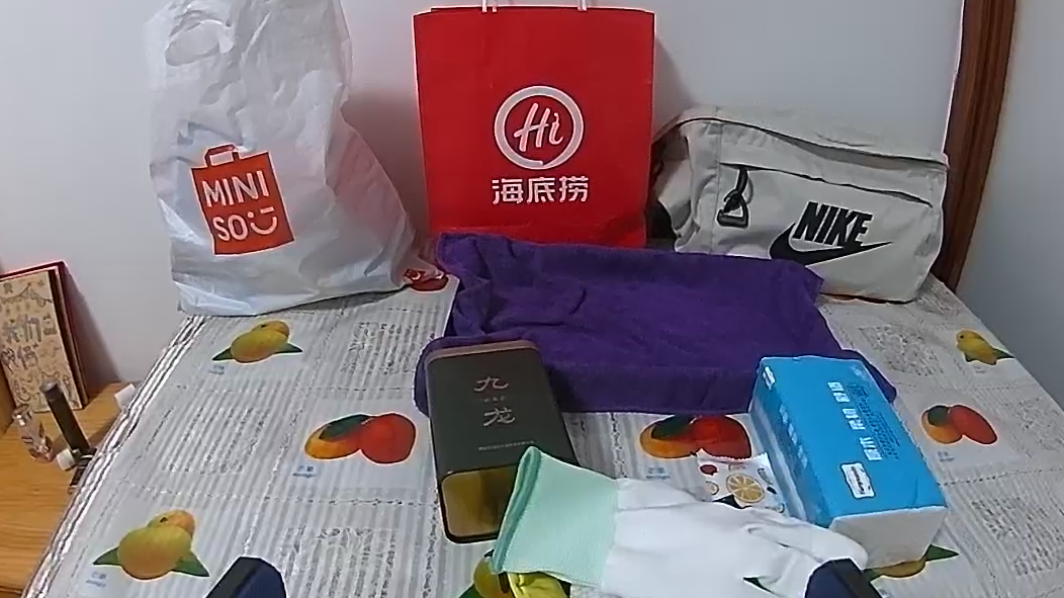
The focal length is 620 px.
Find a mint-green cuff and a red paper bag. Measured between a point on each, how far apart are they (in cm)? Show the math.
Mint-green cuff: at (559, 512), depth ≈ 32.8 cm
Red paper bag: at (532, 101), depth ≈ 54.7 cm
Offset in the image plane ≈ 33.8 cm
Depth offset = 54.7 - 32.8 = 21.9 cm
Total distance = sqrt(offset in the image plane^2 + depth offset^2) = sqrt(33.8^2 + 21.9^2) = 40.3 cm
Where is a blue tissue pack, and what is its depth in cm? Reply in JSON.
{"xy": [847, 466], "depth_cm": 34.3}
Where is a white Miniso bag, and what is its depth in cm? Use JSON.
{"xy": [279, 205], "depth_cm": 49.2}
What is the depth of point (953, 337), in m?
0.584
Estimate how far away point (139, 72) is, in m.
0.556
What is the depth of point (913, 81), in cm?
66.8
